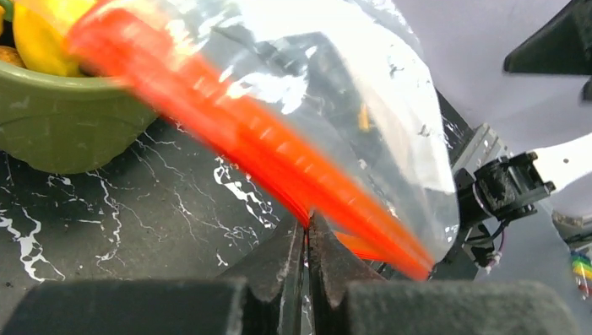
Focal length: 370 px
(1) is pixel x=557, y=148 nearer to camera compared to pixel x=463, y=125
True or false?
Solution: True
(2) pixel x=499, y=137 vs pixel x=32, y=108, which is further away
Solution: Pixel x=499, y=137
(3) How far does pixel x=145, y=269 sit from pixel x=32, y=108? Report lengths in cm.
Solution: Approximately 17.3 centimetres
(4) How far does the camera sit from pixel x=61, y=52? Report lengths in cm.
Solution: Approximately 22.1 centimetres
